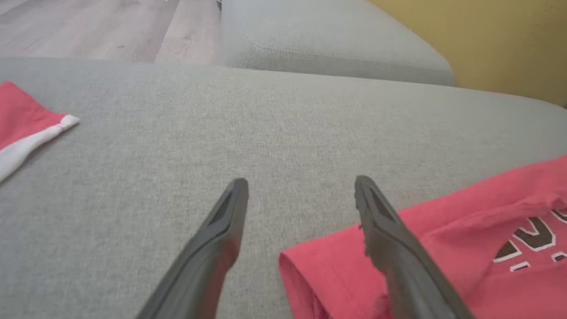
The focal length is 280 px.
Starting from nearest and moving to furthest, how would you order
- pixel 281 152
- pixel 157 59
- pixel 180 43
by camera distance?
pixel 281 152 < pixel 157 59 < pixel 180 43

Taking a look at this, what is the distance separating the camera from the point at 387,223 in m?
0.080

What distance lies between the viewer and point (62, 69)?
11.65 inches

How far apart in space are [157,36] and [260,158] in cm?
139.3

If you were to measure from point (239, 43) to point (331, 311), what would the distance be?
57.2cm

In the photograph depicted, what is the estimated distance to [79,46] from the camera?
115.6 cm

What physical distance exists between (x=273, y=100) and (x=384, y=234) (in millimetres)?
242

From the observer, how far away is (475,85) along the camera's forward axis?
67.4cm

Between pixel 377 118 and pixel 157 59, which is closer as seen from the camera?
pixel 377 118

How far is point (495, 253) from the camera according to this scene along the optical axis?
179 millimetres

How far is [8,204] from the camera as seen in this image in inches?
6.54

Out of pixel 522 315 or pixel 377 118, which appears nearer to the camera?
pixel 522 315

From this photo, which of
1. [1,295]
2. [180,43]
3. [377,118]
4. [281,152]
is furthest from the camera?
[180,43]

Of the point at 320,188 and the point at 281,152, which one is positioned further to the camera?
the point at 281,152

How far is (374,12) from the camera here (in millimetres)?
857

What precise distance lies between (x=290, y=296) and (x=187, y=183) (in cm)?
10.2

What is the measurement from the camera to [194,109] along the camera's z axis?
265 mm

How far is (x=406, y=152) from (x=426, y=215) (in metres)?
0.083

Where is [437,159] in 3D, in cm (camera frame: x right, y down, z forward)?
(14.7, 0.0, 25.5)

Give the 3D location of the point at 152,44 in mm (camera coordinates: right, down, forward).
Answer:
(-586, -517, 1268)

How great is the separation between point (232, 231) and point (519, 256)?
0.215 m

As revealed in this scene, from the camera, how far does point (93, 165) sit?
196 millimetres

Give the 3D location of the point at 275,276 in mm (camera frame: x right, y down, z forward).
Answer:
(-4, 66, 156)
